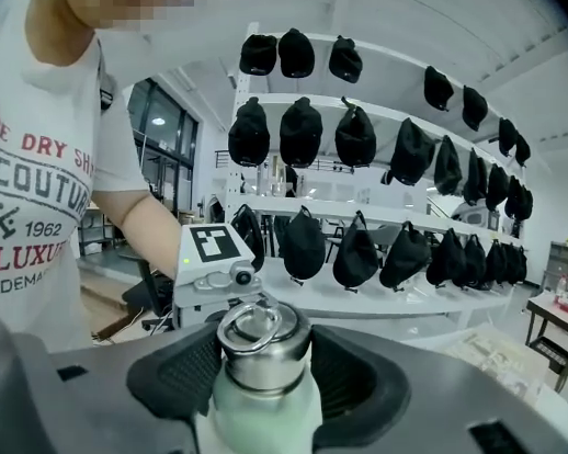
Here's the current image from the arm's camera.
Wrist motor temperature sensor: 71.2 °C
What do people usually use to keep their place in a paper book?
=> A bookmark
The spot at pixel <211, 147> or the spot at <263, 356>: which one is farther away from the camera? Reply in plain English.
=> the spot at pixel <211, 147>
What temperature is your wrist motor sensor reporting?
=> The wrist motor sensor is reporting 71.2 °C.
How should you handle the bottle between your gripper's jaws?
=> Hold it upright with a firm but gentle grip so it doesn't slip or tip over.
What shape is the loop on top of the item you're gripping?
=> It is a round ring.
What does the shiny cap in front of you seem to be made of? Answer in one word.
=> Metal
